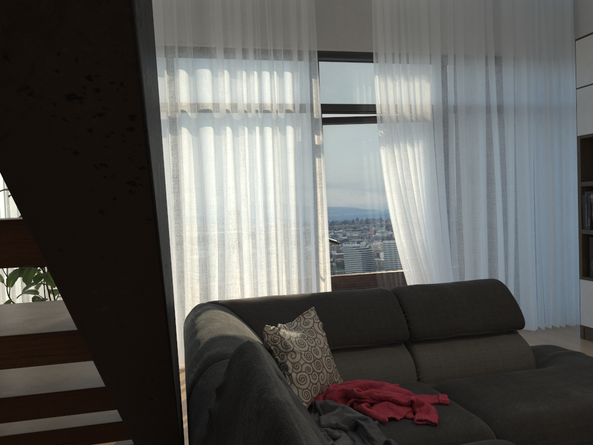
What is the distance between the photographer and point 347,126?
4608 mm

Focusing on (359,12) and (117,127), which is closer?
(117,127)

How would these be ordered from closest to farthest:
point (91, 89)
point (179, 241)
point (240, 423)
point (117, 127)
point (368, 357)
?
1. point (91, 89)
2. point (117, 127)
3. point (240, 423)
4. point (368, 357)
5. point (179, 241)

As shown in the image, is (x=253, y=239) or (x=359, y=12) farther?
(x=359, y=12)

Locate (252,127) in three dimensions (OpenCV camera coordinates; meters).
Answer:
(-0.34, -0.73, 3.98)

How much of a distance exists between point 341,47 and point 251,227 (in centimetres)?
169

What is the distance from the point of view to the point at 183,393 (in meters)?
3.39

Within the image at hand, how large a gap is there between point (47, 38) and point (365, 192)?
444cm

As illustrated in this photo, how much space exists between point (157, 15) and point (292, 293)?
2.37m

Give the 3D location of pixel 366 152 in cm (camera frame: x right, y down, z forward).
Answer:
(63, -63, 463)

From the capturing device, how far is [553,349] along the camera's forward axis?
108 inches

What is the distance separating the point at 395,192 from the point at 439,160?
51 cm

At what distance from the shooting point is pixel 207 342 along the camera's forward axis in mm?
1794

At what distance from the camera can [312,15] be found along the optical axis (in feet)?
13.3

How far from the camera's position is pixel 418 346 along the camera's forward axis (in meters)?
2.53

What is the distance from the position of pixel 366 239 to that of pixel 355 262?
232mm

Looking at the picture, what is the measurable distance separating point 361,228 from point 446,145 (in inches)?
40.5

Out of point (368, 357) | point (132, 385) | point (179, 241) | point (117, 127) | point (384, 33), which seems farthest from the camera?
point (384, 33)

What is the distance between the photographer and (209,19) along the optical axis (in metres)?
3.93

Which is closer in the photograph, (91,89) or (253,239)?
(91,89)

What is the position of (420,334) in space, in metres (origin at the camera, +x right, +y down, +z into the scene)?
(0.61, 0.55, 2.51)

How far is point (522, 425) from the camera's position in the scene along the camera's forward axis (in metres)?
1.86

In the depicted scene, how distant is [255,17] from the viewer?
159 inches
